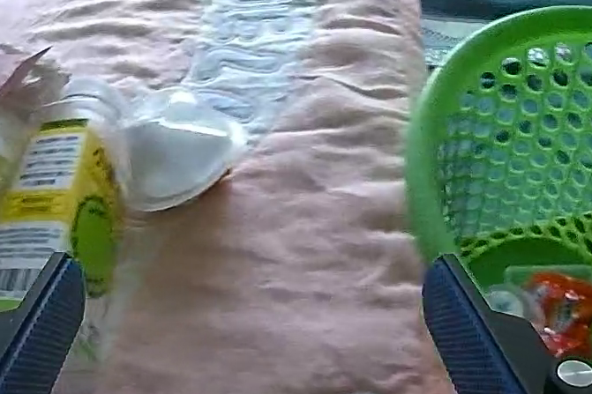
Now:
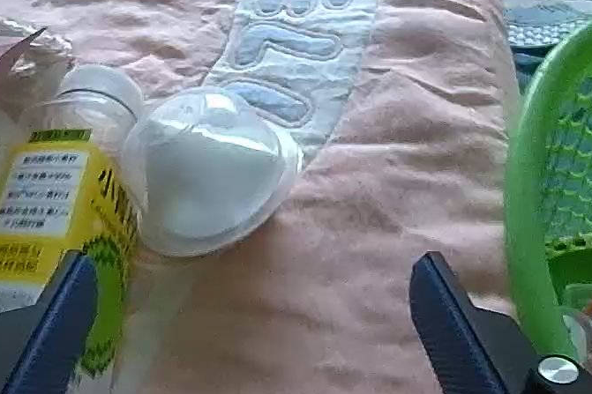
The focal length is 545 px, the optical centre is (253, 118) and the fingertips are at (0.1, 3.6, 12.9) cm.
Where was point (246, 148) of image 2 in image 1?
[204, 133]
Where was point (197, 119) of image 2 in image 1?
[167, 116]
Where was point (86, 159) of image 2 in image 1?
[85, 138]
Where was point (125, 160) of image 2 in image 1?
[112, 145]
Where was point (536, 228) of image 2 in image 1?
[431, 180]
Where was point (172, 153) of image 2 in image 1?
[148, 139]
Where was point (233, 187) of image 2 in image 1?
[194, 159]
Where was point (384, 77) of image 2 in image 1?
[314, 81]
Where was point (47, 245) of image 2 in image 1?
[58, 196]
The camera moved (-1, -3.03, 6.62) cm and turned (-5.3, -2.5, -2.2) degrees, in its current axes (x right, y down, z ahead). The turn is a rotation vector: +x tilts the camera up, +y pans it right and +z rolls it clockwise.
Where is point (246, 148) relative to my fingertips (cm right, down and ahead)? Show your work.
Same point in image 1: (204, 133)
Lens distortion: small
Corrected for the turn = (204, 133) rotated by (5.3, 2.5, 2.2) degrees = (228, 81)
Parallax in y = 81 - 148 = -67 px
Pixels from centre = 81 - 118 = -37 px
Depth = (focal length × move down - pixels from centre × move ahead) / parallax = (545 × (-3.03) - (-37) × 6.62) / (-67) = (-1651.35 - (-244.94)) / (-67) = -1406.41 / (-67) = 21.0 cm
Right of the camera = (x - centre x) × depth / focal length = (246 - 253) × 21.0 / 545 = -0.3 cm
Down from the camera = (y - centre y) × depth / focal length = (148 - 118) × 21.0 / 545 = 1.2 cm
Offset = (right, down, depth) - fingertips = (-0.3, 1.2, 21.0) - (0.1, 3.6, 12.9) = (-0.4, -2.4, 8.1) cm
Would closing now pinch that exact spot? no
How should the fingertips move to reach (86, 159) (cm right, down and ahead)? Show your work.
Same point in image 1: (85, 138)
Lens distortion: small
Corrected for the turn = (85, 138) rotated by (5.3, 2.5, 2.2) degrees = (111, 82)
Parallax in y = 82 - 159 = -77 px
Pixels from centre = 82 - 118 = -36 px
Depth = (focal length × move down - pixels from centre × move ahead) / parallax = (545 × (-3.03) - (-36) × 6.62) / (-77) = (-1651.35 - (-238.32)) / (-77) = -1413.03 / (-77) = 18.4 cm
Right of the camera ≈ -5.8 cm
Down from the camera ≈ 1.4 cm
Offset = (right, down, depth) - fingertips = (-5.8, 1.4, 18.4) - (0.1, 3.6, 12.9) = (-5.9, -2.2, 5.5) cm
Would closing now pinch that exact spot? no
